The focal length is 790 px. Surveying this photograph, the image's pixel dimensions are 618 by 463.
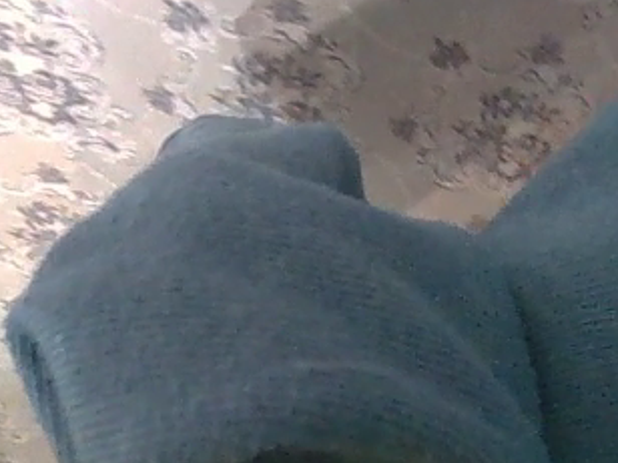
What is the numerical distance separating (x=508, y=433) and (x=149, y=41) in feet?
0.722

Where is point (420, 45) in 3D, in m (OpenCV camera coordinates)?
(0.036, -0.060, 0.264)

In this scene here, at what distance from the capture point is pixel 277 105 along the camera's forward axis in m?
0.280

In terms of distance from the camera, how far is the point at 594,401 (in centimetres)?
7.8

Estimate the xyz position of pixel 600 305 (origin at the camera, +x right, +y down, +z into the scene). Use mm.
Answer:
(30, 8, 83)

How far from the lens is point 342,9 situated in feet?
0.826

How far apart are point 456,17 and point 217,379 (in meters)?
0.223

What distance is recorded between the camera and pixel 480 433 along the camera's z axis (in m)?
0.061

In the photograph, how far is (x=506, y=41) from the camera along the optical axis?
0.264m

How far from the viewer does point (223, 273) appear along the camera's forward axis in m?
0.062

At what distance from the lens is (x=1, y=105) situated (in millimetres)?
275

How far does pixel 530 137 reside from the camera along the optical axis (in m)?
0.296

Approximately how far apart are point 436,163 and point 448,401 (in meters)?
0.249

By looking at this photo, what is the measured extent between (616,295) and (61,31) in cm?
21.6

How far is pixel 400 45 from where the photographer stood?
263 mm

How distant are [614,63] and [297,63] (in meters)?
0.105

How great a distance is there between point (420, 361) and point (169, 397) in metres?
0.021

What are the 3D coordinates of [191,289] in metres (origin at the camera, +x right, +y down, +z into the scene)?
(-0.009, 0.005, 0.060)
